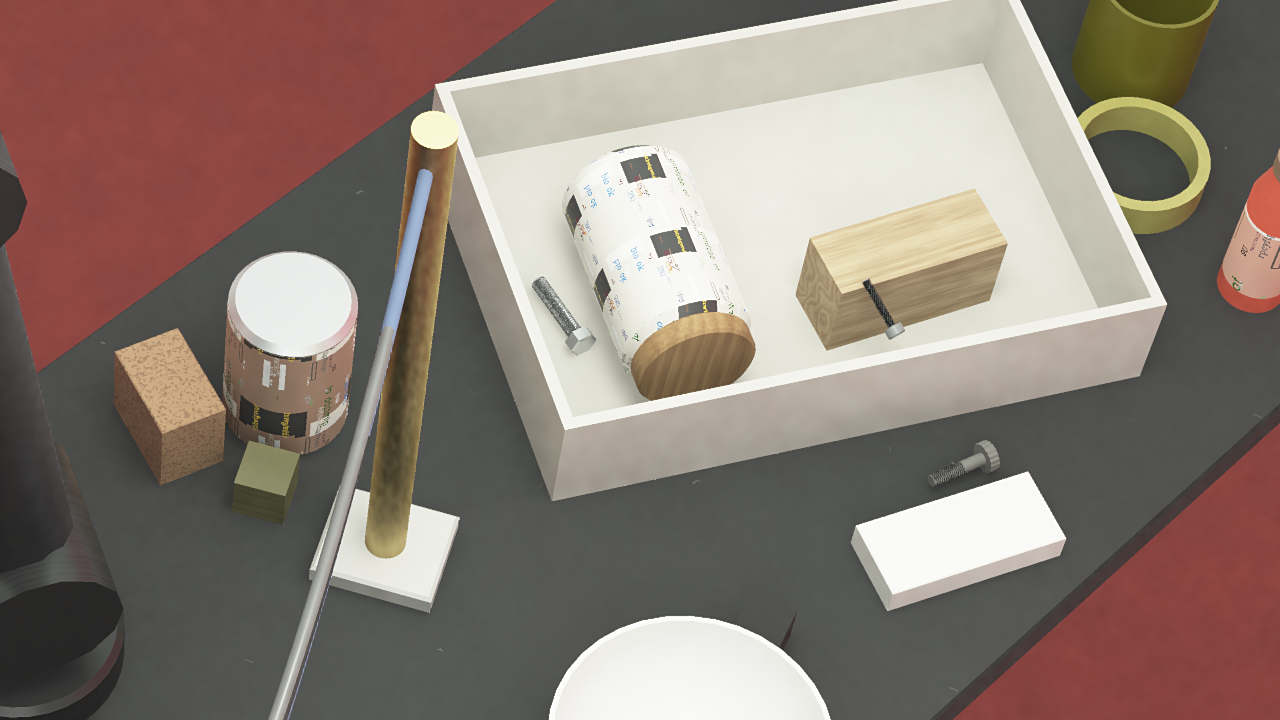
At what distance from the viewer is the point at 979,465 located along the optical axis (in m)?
2.355

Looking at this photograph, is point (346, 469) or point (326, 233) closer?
point (346, 469)

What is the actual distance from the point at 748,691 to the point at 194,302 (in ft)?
1.380

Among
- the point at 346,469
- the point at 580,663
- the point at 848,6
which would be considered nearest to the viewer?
the point at 346,469

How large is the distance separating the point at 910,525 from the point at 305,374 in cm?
36.7

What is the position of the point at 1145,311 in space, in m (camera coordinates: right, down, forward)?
(0.302, -0.029, 2.358)

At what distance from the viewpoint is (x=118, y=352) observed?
2.275 metres

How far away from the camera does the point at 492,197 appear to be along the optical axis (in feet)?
7.998

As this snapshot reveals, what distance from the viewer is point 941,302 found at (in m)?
2.413

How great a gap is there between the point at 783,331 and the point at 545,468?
0.186 m

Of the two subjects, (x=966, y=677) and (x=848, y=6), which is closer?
(x=966, y=677)

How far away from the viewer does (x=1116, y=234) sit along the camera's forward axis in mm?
2394

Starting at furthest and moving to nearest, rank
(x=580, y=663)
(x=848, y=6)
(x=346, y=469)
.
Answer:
(x=848, y=6) > (x=580, y=663) > (x=346, y=469)

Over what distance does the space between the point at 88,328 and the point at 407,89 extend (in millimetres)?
400

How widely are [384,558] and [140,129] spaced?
140.1 centimetres

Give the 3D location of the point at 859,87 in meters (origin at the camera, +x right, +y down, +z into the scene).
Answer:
(0.140, -0.174, 2.523)

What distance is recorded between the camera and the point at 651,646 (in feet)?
7.289

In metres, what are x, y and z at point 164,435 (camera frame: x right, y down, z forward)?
(-0.271, 0.043, 2.250)

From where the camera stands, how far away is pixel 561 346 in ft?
7.804

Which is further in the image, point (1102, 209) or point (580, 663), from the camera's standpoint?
point (1102, 209)

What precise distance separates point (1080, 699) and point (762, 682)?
117.9 centimetres

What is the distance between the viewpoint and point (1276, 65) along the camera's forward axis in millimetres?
2580

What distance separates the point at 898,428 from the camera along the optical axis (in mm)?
2377
